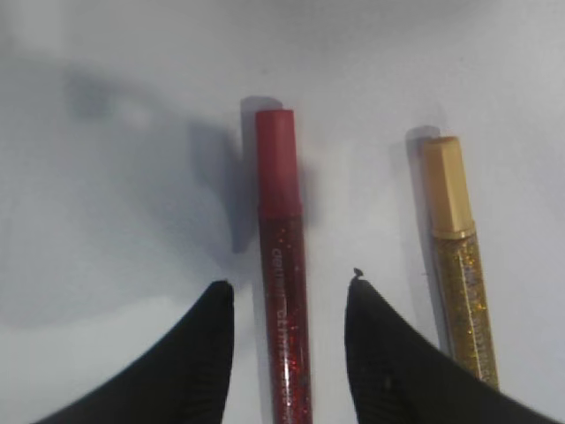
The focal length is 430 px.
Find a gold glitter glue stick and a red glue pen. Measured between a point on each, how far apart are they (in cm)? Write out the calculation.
Gold glitter glue stick: at (457, 258), depth: about 14.4 cm
Red glue pen: at (281, 231), depth: about 13.0 cm
Difference in the image plane: about 5.9 cm
Depth difference = 14.4 - 13.0 = 1.4 cm
Distance = sqrt(difference in the image plane^2 + depth difference^2) = sqrt(5.9^2 + 1.4^2) = 6.1 cm
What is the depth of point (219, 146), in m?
0.13
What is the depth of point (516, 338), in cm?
17.2
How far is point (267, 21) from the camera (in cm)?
12.9
